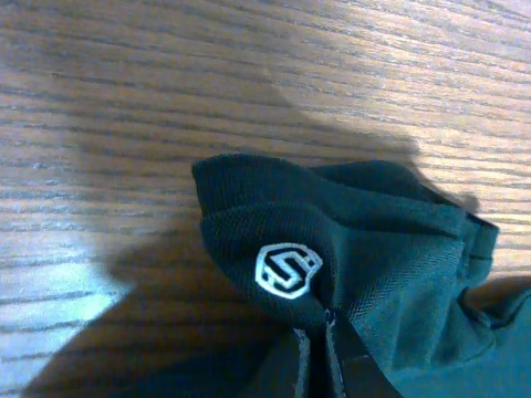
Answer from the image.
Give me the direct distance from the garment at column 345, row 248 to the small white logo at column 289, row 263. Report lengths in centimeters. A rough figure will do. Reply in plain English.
Straight-line distance, the garment at column 345, row 248 to the small white logo at column 289, row 263: 4 centimeters.
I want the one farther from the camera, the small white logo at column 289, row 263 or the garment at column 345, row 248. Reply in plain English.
Of the small white logo at column 289, row 263 and the garment at column 345, row 248, the one with the larger depth is the garment.
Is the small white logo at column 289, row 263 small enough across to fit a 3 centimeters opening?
yes
